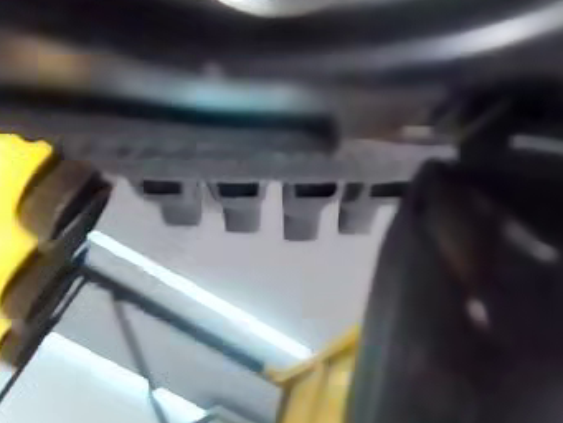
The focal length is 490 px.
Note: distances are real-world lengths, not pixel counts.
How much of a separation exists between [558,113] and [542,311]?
0.069 feet

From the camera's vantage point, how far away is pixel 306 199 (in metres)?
0.11

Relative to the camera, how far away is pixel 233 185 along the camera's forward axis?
0.319ft

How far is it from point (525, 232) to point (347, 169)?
0.108 feet

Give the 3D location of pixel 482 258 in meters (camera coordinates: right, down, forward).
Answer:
(0.019, 0.005, 0.048)

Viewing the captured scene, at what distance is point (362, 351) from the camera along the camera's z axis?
0.06 m

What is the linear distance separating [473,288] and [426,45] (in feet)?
0.08

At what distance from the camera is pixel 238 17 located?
4.8 cm

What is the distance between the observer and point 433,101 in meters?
0.05

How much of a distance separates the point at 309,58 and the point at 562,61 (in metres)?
0.02

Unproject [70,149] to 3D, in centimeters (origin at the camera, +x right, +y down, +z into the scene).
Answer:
(-2.7, -0.8, 6.5)

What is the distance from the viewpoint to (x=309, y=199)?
111mm

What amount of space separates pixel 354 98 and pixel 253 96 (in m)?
0.01

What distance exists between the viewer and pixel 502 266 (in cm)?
4.7

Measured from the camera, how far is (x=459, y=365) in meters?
0.05

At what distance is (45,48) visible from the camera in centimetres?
5.0

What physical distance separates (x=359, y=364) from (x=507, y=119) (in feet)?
0.11

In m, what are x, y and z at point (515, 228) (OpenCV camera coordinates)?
(0.022, 0.002, 0.047)
